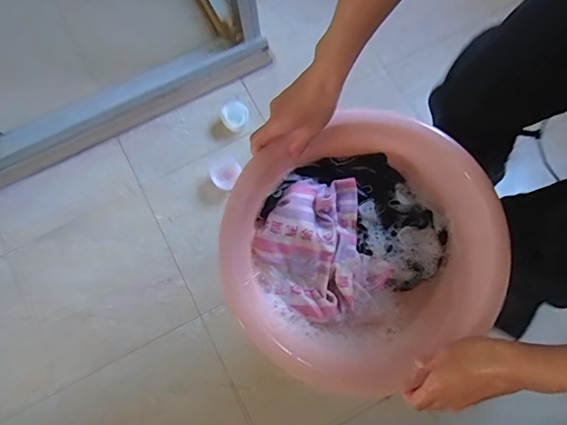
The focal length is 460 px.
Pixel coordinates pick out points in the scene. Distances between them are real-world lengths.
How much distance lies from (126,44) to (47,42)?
0.683 feet

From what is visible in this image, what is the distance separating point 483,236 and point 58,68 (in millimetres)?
1251

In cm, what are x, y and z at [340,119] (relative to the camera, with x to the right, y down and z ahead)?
(6.8, -11.1, 55.3)

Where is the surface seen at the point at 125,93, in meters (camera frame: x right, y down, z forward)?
(-0.317, -0.238, 0.941)

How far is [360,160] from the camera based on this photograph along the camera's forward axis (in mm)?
599

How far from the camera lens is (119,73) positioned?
1406 millimetres

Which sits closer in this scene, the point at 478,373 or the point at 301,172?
the point at 478,373

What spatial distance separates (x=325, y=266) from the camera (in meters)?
0.570

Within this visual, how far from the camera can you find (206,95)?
3.354ft

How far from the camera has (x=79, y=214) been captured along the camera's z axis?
96.5 centimetres

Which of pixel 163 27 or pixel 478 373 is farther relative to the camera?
pixel 163 27

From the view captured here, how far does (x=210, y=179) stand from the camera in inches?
36.89

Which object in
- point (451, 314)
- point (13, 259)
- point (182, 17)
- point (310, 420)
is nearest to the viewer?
point (451, 314)

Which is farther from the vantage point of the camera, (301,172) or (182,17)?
(182,17)

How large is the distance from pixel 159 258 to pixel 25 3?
0.794 meters

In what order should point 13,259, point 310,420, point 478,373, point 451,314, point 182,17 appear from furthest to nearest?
point 182,17, point 13,259, point 310,420, point 451,314, point 478,373

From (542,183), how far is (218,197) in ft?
2.103

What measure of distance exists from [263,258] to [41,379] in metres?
0.583

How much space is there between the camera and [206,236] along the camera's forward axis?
3.117 ft

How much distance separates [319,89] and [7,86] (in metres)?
1.129

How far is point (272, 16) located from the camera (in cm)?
110.2

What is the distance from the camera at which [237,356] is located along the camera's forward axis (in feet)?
2.892

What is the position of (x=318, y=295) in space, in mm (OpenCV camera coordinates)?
(44, 102, 570)
